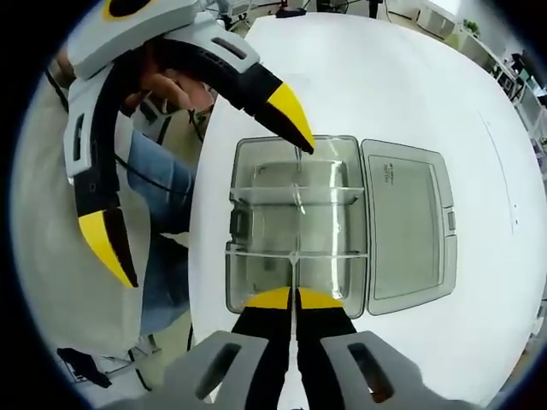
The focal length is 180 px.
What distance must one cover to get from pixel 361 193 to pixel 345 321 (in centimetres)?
11.0

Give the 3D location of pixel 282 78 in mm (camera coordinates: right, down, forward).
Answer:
(-8, -213, 241)

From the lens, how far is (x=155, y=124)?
1.045m

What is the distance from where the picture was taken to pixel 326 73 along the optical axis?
0.234 metres

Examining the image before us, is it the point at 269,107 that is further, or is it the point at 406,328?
the point at 406,328

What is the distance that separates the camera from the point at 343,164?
193 mm

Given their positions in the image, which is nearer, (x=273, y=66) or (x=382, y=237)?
(x=382, y=237)

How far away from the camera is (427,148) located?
187mm

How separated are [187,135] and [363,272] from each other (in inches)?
54.23

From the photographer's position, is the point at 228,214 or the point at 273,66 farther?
the point at 273,66

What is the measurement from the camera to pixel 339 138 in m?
0.155

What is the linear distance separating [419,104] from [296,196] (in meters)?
0.268

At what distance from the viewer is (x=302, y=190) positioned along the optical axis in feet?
0.498

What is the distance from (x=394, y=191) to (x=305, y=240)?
10.7cm

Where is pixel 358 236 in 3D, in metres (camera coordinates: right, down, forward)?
(0.065, 0.026, 0.155)

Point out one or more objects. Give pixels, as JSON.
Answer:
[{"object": "white counter", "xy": [444, 94]}, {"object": "clear compartment box", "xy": [295, 226]}, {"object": "thin clear divider", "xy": [297, 256]}]

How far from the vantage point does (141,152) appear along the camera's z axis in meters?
0.235

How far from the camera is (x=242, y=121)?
22.8 centimetres
